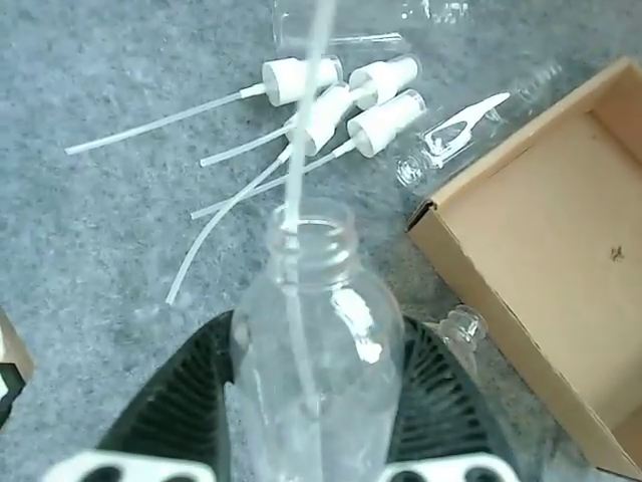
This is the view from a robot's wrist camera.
**Question:** Has pixel x=41, y=162 got more than 6 in of space between it and the camera? Reply YES or NO.
**Answer:** YES

**Question:** What's the range from the camera to the bottle at x=321, y=301, in inches? Answer in a sentence.
**Answer:** It's 4.2 in away.

**Question:** Depth estimate for pixel x=249, y=139, please. (in inches) Tell me briefly.
**Answer:** Looks like 9.7 in.

**Question:** Where along the depth axis is pixel x=416, y=178, counting from the camera, in inches? Tell me briefly.
**Answer:** 9.9 in.

**Question:** How far into the scene is pixel x=578, y=466, counting from the camera, in inches? Answer in a sentence.
**Answer:** I'd say 8.5 in.

